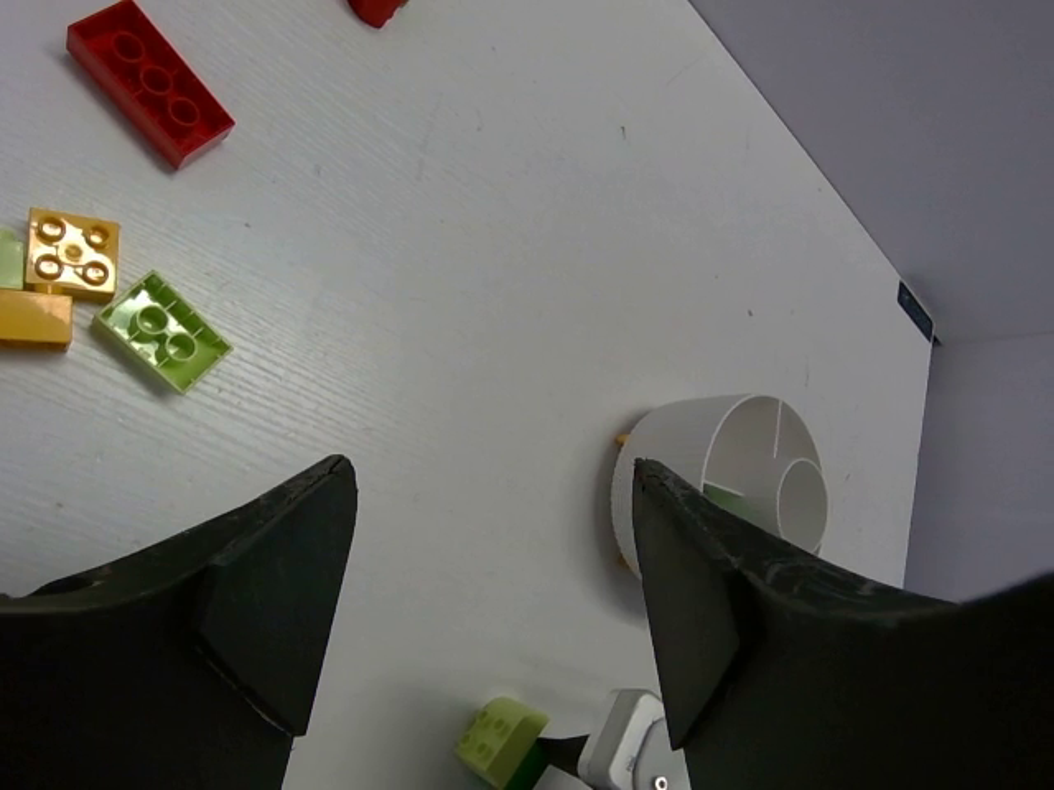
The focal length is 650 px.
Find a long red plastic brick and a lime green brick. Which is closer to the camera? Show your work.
Long red plastic brick: at (119, 45), depth: about 28.3 cm
Lime green brick: at (503, 733), depth: about 36.9 cm
Depths: 28.3 < 36.9
Answer: long red plastic brick
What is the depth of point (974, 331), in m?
0.856
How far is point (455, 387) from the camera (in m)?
0.397
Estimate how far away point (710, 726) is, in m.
0.089
